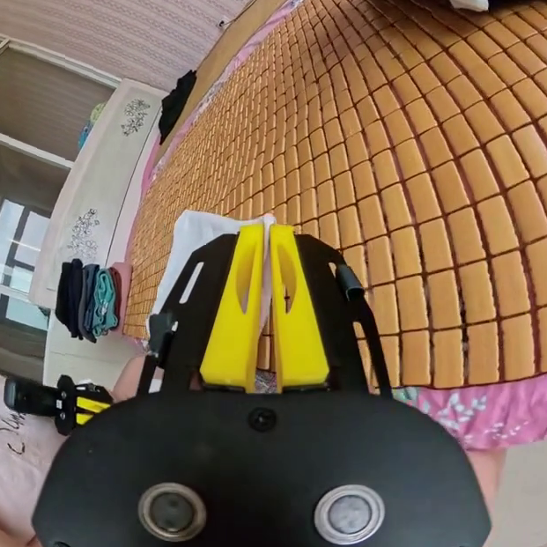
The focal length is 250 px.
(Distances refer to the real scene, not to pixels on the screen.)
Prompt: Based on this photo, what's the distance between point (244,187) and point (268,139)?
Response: Around 9.2 cm.

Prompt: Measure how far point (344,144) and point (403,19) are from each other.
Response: Straight line: 21.6 cm.

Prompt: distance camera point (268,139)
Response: Around 37.7 cm.

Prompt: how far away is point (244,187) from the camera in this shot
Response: Looks like 40.2 cm.

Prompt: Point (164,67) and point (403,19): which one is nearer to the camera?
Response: Point (403,19) sits closer.

